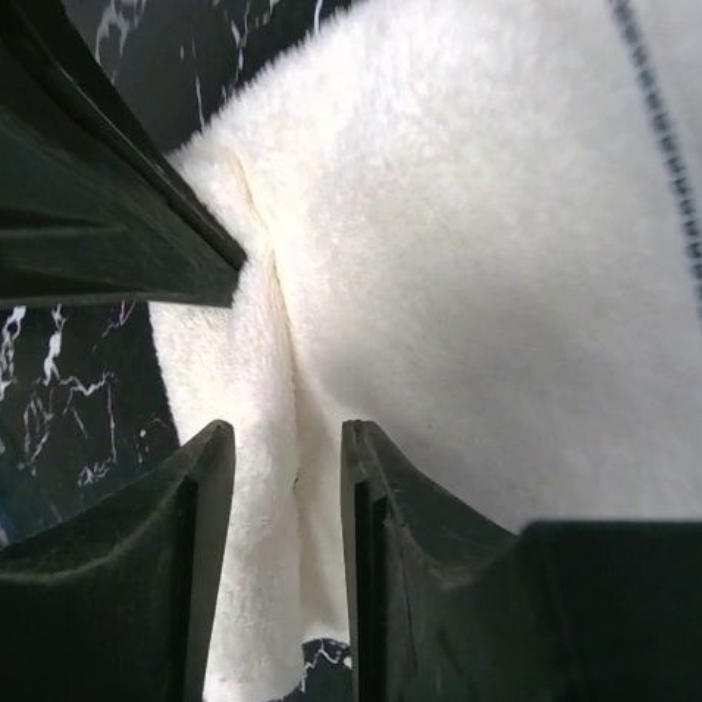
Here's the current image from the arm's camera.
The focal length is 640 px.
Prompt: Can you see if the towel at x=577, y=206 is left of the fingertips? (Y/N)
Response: N

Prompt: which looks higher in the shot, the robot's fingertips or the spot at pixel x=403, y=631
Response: the robot's fingertips

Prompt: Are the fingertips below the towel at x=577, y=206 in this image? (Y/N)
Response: Y

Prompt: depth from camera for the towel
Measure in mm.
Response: 117

